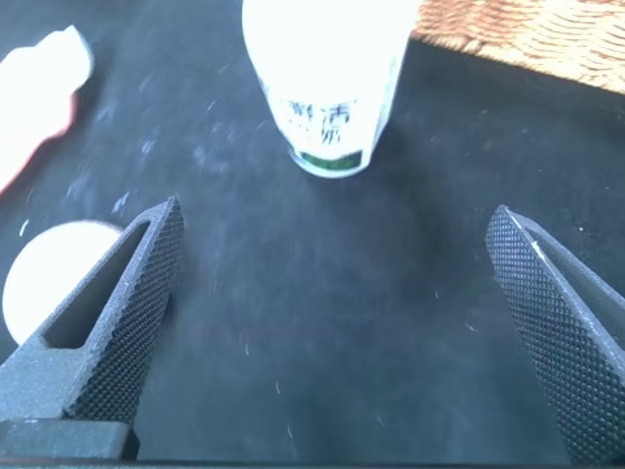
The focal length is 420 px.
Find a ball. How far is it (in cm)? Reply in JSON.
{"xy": [52, 272], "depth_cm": 21.1}
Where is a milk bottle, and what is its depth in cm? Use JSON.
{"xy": [327, 78], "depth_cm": 13.3}
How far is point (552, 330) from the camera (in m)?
0.095
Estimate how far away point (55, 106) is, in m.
0.234
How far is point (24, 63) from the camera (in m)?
0.236
